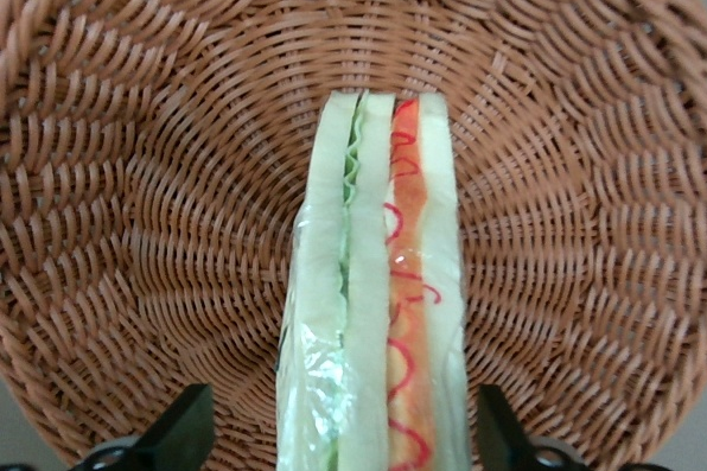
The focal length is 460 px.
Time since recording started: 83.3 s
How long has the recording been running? The recording has been running for 83.3 seconds.
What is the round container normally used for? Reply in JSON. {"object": "basket", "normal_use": "holding or carrying items"}
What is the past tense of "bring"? Brought
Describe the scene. A sandwich-like item in clear plastic wrap sits in a round, brown wicker basket, seen from above. It has pale bread-like layers with a wavy green strip and an orange-red filling marked with red squiggles. Two dark gripper fingers reach in from the bottom edge.
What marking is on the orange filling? Red squiggly lines
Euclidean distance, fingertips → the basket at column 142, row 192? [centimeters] 13.0 centimeters
